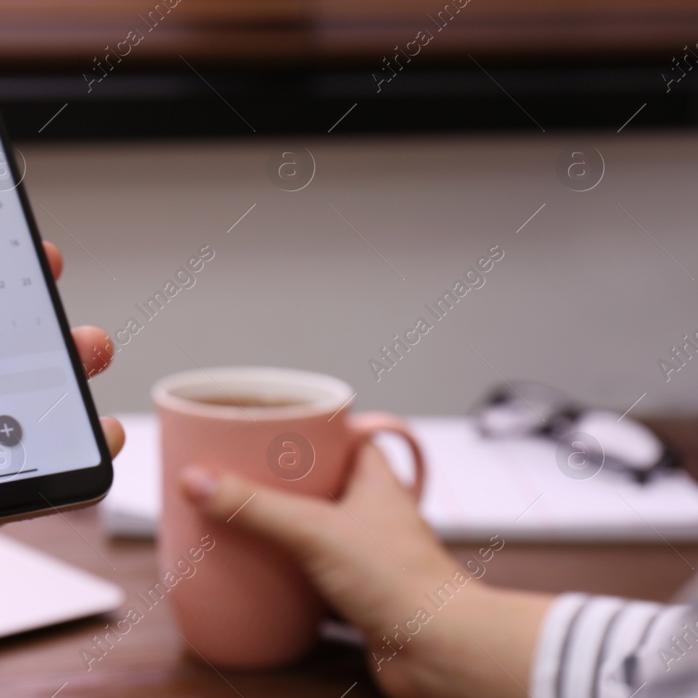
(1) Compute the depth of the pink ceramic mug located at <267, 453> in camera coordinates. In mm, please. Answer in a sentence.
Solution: That's 485 millimeters.
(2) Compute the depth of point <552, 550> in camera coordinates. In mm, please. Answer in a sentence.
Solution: That's 583 millimeters.
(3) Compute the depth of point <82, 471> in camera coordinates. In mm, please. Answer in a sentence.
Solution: That's 463 millimeters.
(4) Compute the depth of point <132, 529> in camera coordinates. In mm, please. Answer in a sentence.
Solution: That's 593 millimeters.
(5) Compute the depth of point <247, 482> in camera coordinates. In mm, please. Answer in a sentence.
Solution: That's 480 millimeters.
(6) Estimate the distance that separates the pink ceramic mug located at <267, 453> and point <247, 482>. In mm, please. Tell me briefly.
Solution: 13 millimeters or so.
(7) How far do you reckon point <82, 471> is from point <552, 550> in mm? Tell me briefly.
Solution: About 235 millimeters.
